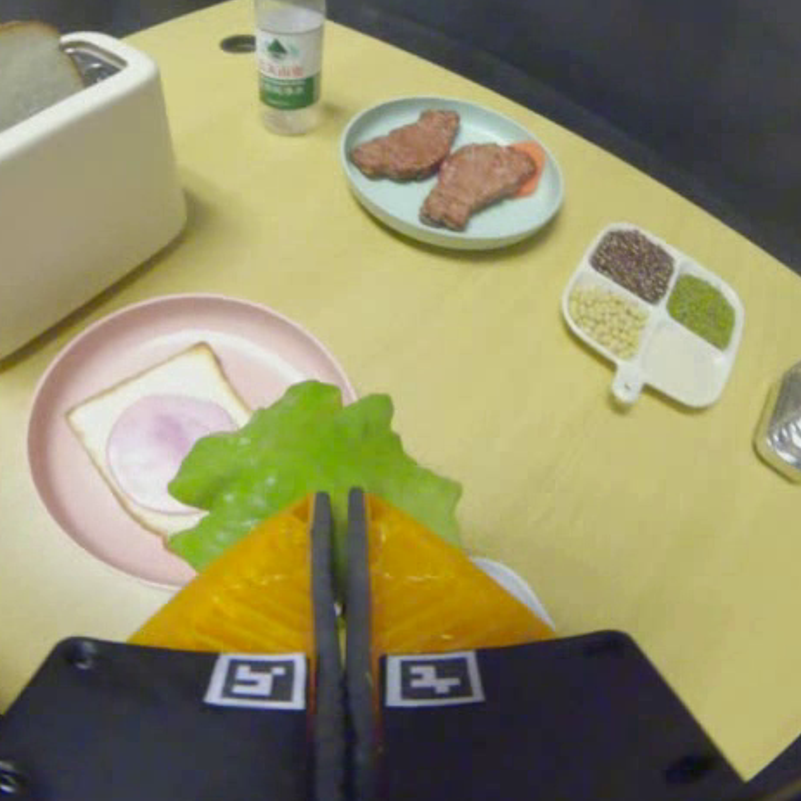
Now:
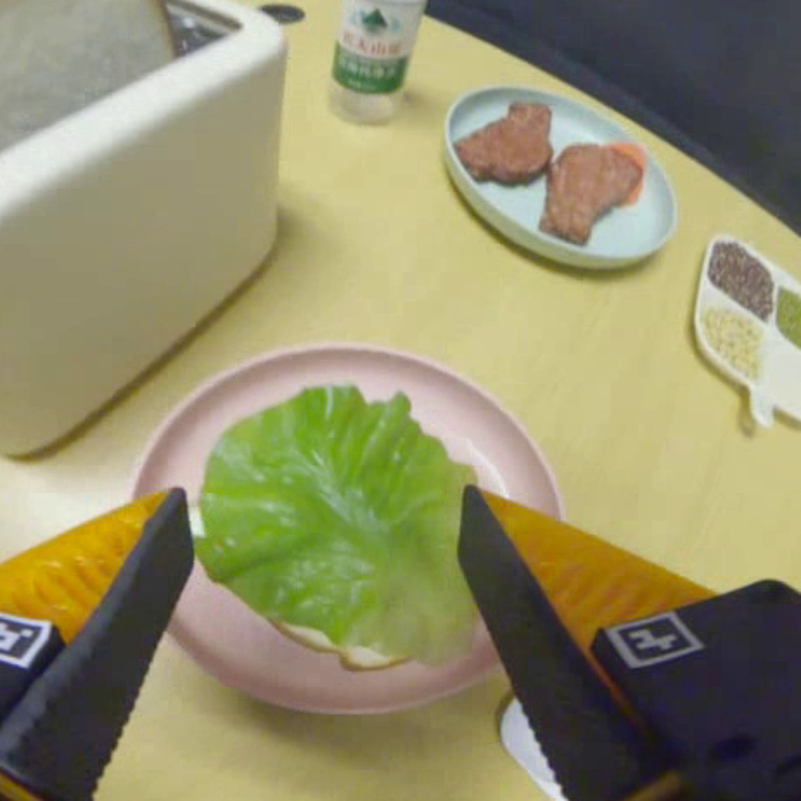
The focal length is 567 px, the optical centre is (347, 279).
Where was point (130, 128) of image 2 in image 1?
[35, 138]
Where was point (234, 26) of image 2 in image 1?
[124, 64]
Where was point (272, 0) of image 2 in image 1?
[236, 33]
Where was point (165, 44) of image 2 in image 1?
[76, 80]
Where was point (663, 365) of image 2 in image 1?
[525, 338]
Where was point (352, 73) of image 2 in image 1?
[269, 93]
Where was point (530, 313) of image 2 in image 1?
[395, 287]
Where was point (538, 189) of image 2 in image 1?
[429, 184]
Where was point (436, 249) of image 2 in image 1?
[322, 234]
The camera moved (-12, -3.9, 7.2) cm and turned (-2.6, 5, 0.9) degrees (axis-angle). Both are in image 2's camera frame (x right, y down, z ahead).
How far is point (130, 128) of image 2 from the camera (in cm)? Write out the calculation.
Match in image 1: (35, 138)
Lens distortion: too large to triangulate
Estimated depth ≈ 17.2 cm
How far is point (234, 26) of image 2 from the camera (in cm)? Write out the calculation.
Match in image 1: (124, 64)
Lens distortion: too large to triangulate
Estimated depth ≈ 22.0 cm
